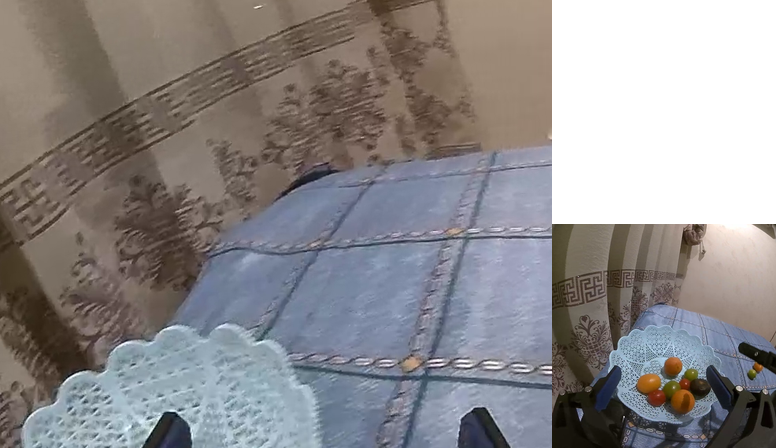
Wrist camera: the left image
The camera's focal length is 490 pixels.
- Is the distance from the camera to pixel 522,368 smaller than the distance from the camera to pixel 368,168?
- yes
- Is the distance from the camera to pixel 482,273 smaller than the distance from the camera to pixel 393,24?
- yes
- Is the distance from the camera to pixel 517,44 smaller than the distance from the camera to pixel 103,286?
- no
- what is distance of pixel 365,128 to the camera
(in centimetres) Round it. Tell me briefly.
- About 72 cm from the camera.
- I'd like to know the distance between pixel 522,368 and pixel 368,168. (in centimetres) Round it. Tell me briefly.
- About 36 cm apart.
